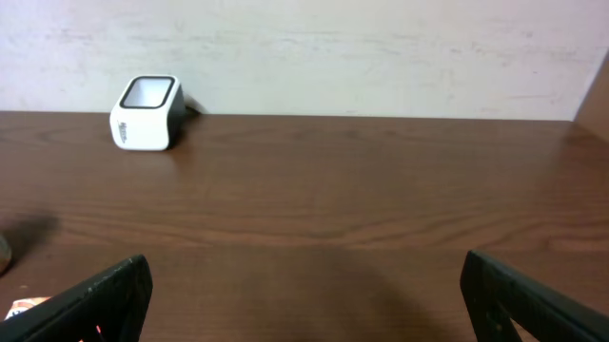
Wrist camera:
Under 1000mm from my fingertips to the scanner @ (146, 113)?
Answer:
yes
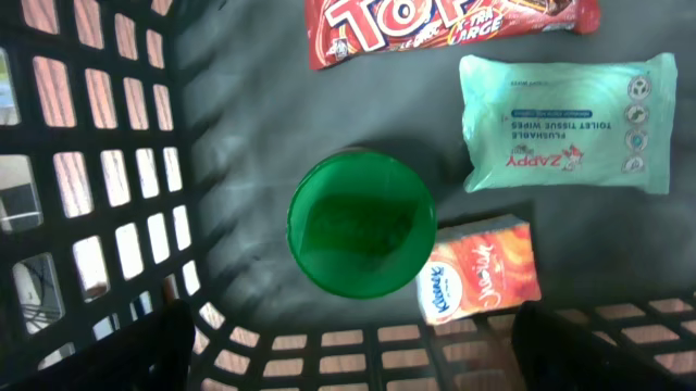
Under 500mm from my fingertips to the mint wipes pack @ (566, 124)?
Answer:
yes
